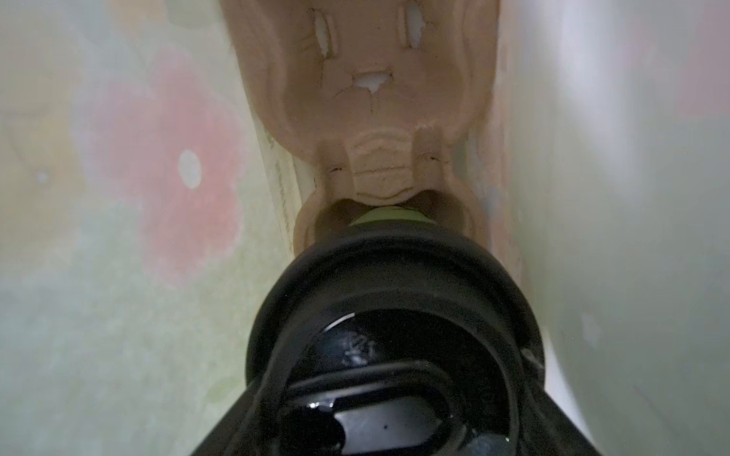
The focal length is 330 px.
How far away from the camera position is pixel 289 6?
5.14 inches

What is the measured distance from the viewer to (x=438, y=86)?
14.3cm

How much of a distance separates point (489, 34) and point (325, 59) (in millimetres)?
74

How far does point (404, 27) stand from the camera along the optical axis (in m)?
0.143

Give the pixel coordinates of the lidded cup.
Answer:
(392,285)

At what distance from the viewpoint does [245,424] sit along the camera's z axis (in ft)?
0.255

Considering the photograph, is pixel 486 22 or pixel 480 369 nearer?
pixel 480 369

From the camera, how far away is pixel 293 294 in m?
0.087

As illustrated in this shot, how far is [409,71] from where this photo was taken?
0.488ft

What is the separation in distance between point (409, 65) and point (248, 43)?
70 mm

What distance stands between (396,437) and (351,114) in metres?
0.119

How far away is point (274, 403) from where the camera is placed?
0.253 ft

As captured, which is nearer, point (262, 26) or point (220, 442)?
point (220, 442)

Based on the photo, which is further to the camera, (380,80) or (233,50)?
(380,80)

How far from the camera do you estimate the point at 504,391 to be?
7.5 centimetres

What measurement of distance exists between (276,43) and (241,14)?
0.59 inches

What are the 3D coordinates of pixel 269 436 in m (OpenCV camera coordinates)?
(-0.020, 0.042, 0.078)

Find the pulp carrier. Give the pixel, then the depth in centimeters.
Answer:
[362,40], 14.7 centimeters

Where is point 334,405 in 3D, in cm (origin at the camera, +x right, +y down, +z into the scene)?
(-0.6, 3.7, 7.7)
